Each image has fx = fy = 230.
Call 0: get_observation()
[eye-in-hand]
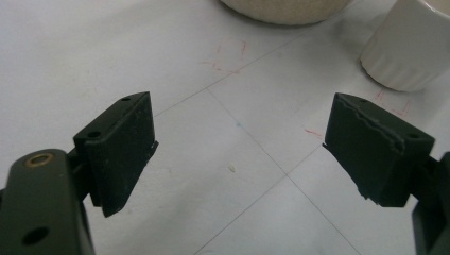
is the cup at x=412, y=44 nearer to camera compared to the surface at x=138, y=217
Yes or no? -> No.
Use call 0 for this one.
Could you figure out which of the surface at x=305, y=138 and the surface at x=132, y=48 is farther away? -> The surface at x=132, y=48.
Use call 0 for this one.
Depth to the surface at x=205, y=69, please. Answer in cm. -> About 20.0 cm.
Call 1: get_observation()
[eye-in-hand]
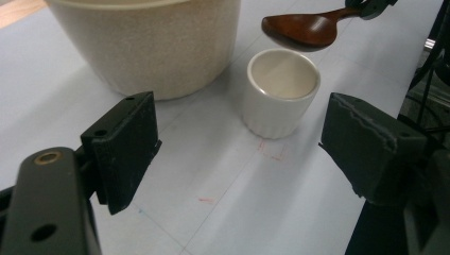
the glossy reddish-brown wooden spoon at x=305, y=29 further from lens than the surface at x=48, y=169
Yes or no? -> Yes.
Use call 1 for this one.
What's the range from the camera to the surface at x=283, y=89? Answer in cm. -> About 24.2 cm.
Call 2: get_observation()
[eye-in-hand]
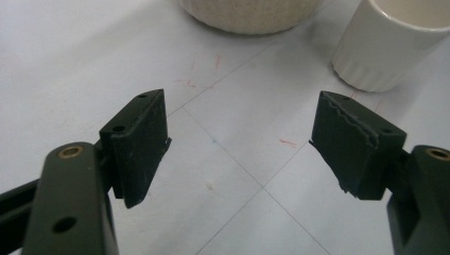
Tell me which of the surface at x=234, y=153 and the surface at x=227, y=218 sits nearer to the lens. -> The surface at x=227, y=218.
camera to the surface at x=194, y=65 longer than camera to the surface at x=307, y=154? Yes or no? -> Yes.
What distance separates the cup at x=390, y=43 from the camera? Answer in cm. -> About 16.0 cm.
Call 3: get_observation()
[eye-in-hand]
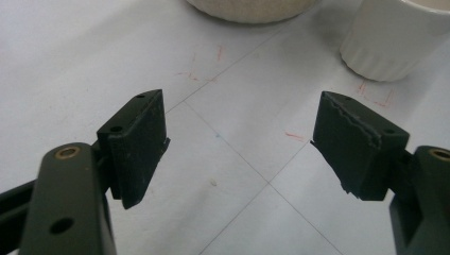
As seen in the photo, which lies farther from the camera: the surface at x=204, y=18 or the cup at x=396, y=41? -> The surface at x=204, y=18.
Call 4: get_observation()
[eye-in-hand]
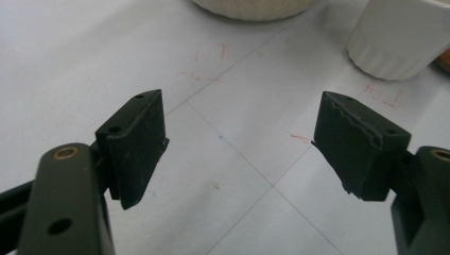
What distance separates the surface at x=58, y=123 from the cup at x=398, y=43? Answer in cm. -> About 25.3 cm.
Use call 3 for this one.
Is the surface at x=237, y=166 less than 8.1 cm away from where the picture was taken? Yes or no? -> No.
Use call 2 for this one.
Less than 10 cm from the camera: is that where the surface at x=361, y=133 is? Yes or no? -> Yes.
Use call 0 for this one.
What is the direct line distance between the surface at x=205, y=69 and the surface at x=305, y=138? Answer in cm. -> About 10.1 cm.
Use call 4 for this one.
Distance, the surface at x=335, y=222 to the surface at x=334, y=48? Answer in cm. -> About 14.9 cm.
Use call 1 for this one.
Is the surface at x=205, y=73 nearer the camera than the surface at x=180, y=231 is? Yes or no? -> No.
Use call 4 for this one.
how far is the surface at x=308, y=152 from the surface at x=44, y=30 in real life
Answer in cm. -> About 26.7 cm.
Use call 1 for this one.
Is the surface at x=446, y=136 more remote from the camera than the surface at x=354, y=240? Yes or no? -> Yes.
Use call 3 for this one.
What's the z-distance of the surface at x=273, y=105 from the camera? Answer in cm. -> About 18.7 cm.
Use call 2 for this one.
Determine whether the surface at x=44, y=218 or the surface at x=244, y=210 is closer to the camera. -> The surface at x=44, y=218.
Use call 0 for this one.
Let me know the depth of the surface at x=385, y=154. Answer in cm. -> About 7.1 cm.
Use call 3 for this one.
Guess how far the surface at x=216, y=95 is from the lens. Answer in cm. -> About 19.1 cm.
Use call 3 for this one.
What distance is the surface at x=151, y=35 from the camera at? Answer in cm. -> About 22.3 cm.
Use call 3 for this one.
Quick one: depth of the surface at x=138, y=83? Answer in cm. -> About 19.6 cm.
